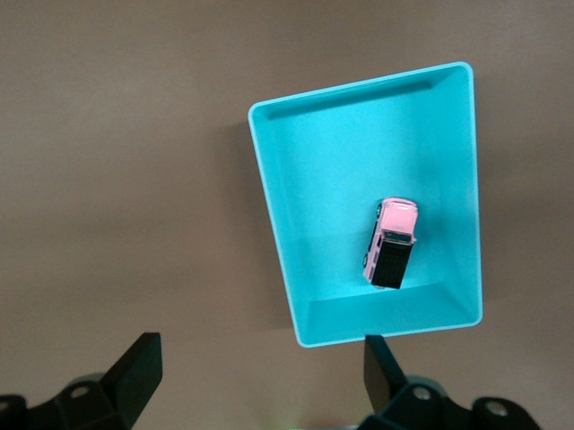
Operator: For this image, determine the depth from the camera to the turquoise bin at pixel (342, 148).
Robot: 49 cm
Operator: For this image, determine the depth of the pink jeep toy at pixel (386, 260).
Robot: 47 cm
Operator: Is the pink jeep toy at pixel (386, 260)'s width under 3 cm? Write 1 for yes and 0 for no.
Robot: 0
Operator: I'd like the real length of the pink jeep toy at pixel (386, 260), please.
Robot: 13 cm
